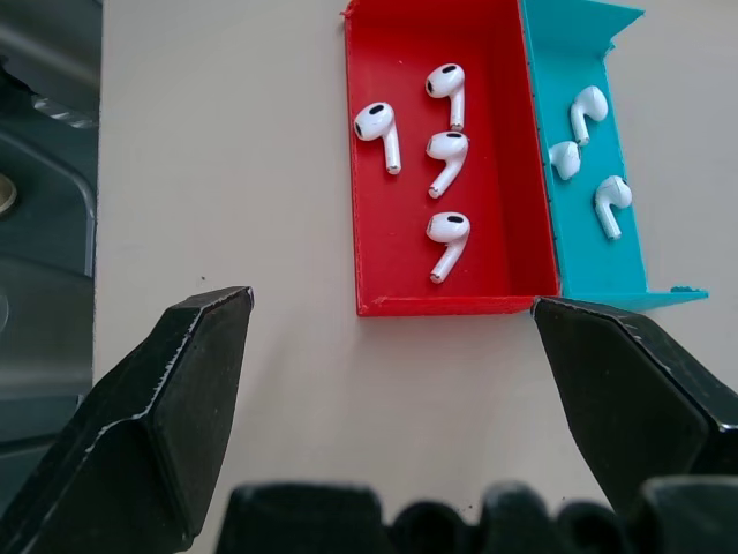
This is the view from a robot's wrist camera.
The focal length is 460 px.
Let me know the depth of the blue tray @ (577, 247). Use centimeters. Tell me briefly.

Around 21.8 cm.

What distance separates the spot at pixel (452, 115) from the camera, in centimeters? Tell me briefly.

21.4 cm.

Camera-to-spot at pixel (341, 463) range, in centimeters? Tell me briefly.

Close to 16.9 cm.

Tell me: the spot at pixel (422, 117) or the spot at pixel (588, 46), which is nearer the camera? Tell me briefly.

Closer: the spot at pixel (422, 117)

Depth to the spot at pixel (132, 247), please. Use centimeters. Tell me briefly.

Looks like 17.2 cm.

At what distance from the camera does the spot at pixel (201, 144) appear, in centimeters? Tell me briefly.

I'd estimate 18.8 cm.

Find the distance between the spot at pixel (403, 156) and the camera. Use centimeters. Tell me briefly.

Around 20.6 cm.

